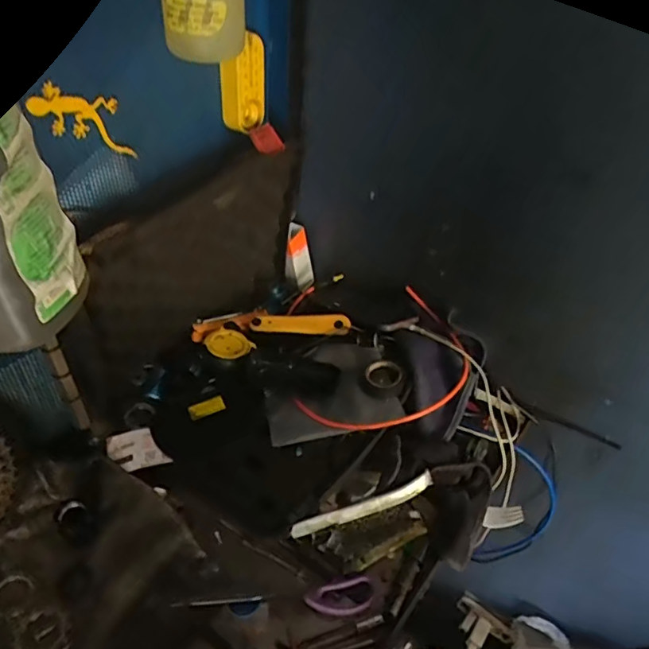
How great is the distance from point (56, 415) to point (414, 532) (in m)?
0.421

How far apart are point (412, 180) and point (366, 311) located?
0.816 ft

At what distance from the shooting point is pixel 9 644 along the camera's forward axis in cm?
51.1

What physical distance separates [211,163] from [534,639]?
3.214ft

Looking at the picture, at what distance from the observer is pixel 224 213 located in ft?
2.189

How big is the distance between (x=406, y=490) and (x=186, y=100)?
47.7cm

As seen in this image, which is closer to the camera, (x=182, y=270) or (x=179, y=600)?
(x=179, y=600)

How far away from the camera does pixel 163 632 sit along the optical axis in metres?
0.527

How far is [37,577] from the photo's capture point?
555 millimetres

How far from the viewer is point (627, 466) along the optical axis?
2.294ft

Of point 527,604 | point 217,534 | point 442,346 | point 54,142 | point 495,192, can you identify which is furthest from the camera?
point 527,604

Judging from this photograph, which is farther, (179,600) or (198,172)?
(198,172)

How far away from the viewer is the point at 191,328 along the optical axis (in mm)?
720

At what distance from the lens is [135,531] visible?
58.9 centimetres

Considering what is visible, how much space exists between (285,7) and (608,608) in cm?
98.2

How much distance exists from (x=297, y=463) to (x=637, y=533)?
51.0cm

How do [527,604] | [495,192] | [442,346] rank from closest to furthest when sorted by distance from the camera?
[495,192]
[442,346]
[527,604]

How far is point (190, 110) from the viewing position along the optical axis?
58.6 centimetres

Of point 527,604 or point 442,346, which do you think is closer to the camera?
point 442,346

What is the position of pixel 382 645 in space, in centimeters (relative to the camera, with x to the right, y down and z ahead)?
(5.5, 30.6, 52.5)

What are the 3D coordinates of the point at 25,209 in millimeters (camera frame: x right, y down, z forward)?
(-109, -42, 201)

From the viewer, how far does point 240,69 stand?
1.940 ft

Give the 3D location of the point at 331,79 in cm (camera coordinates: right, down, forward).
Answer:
(0.8, -27.3, 61.3)
